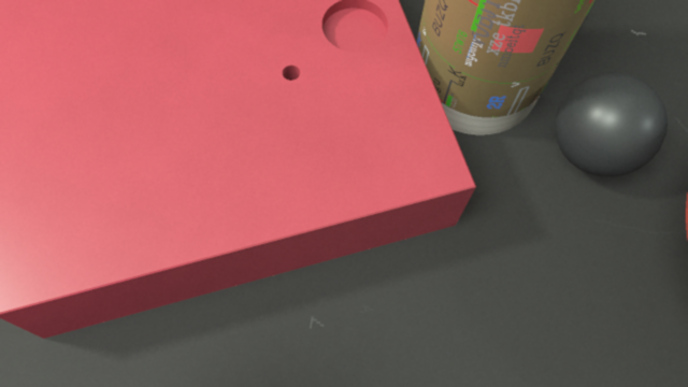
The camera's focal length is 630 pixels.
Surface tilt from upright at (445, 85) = 0°
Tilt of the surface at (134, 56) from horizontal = 0°
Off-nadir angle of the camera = 24°
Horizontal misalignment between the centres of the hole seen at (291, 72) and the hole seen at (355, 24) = 0.03 m
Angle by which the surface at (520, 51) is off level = 90°
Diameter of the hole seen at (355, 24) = 0.03 m
